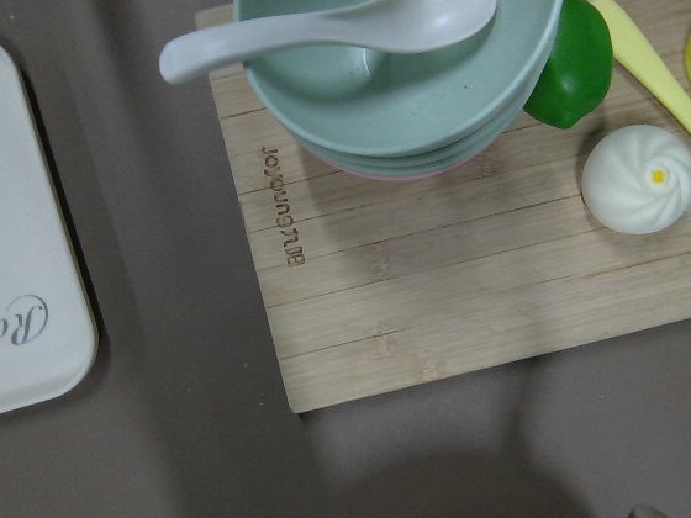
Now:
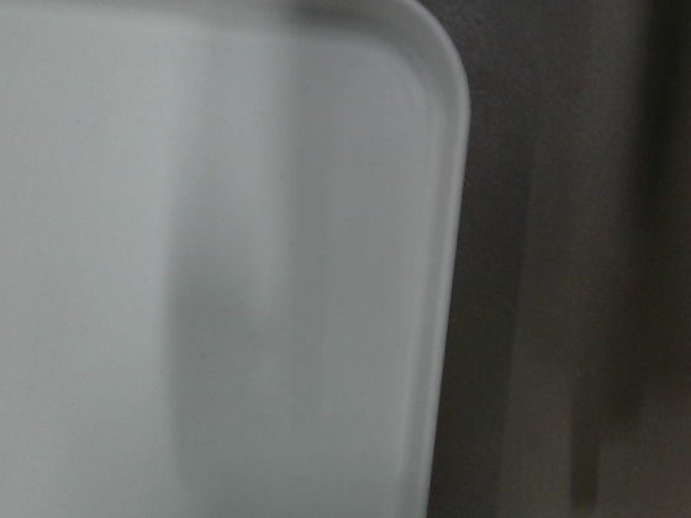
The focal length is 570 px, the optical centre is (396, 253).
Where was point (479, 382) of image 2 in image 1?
[84, 184]
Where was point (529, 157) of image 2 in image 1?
[64, 76]
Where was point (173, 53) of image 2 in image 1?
out of view
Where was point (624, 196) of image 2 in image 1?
[112, 76]
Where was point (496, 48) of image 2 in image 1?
[30, 36]
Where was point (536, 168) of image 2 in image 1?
[69, 80]
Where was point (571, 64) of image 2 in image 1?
[65, 29]
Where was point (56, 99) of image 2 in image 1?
out of view
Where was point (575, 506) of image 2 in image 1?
[149, 221]
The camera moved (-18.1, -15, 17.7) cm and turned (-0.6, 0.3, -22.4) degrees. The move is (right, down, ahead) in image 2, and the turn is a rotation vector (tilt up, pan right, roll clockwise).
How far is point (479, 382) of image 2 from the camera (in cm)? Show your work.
Same point in image 1: (84, 184)
Lens distortion: small
With the camera's turn undone = (84, 184) rotated by (0.6, -0.3, 22.4) degrees = (131, 63)
Parallax in x = 131 - 479 = -348 px
Pixels from centre = 131 - 396 = -265 px
Depth = (focal length * move right - pixels from centre * move ahead) / parallax = (570 * (-18.1) - (-265) * 17.7) / (-348) = (-10317 - (-4690.5)) / (-348) = -5626.5 / (-348) = 16.2 cm
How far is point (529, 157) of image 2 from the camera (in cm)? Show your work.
Same point in image 1: (64, 76)
Lens distortion: small
With the camera's turn undone = (64, 76) rotated by (0.6, -0.3, 22.4) degrees = (153, -46)
Parallax in x = 153 - 529 = -376 px
Pixels from centre = 153 - 396 = -243 px
Depth = (focal length * move right - pixels from centre * move ahead) / parallax = (570 * (-18.1) - (-243) * 17.7) / (-376) = (-10317 - (-4301.1)) / (-376) = -6015.9 / (-376) = 16.0 cm
